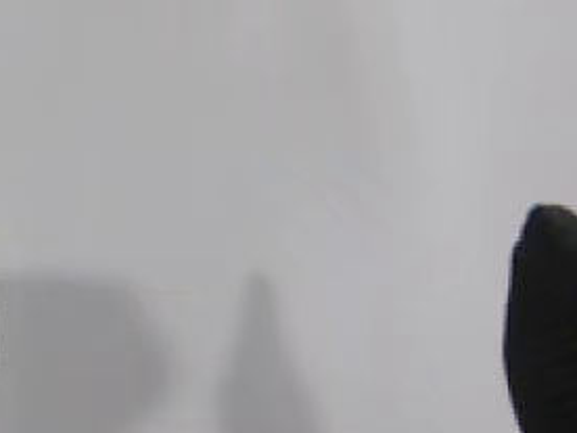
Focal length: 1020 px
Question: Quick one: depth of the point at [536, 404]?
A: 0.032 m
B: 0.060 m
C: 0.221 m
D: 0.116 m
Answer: D

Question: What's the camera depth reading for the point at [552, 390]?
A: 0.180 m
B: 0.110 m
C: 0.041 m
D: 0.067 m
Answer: B

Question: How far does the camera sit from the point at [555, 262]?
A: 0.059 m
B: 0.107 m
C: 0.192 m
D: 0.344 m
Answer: B

